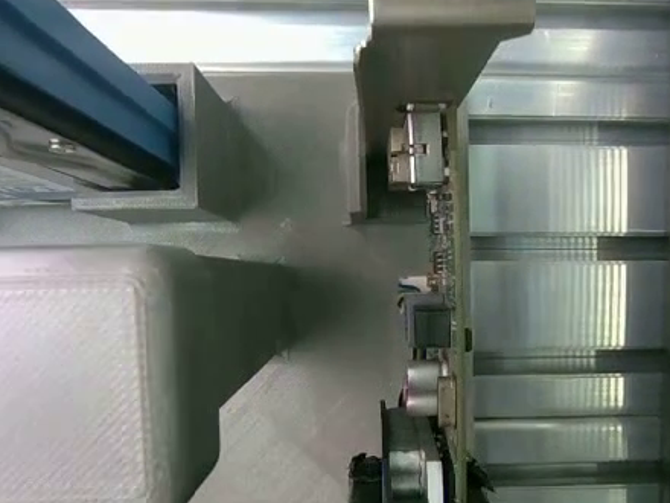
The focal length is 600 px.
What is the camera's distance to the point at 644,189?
0.200 meters

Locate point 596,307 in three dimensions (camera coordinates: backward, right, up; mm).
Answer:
(-200, 91, -19)

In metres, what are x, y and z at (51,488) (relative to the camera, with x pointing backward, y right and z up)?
(-0.059, -0.028, -0.023)

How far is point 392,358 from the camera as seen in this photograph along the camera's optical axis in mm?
198

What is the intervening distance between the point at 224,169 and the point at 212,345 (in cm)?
12.0

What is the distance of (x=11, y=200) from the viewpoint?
0.619ft

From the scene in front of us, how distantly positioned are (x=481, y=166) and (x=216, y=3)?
0.342 ft

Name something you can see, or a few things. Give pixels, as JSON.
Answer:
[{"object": "gpu", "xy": [439, 285]}]

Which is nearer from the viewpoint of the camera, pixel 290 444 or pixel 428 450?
pixel 428 450

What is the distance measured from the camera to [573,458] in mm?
199

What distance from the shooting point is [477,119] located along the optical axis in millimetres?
204

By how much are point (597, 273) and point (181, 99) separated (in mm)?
144

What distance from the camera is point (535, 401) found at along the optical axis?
20.1 cm

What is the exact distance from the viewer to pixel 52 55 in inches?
4.12

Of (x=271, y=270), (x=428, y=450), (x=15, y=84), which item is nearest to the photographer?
(x=15, y=84)

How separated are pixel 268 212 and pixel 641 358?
138 mm

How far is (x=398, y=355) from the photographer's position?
0.651ft
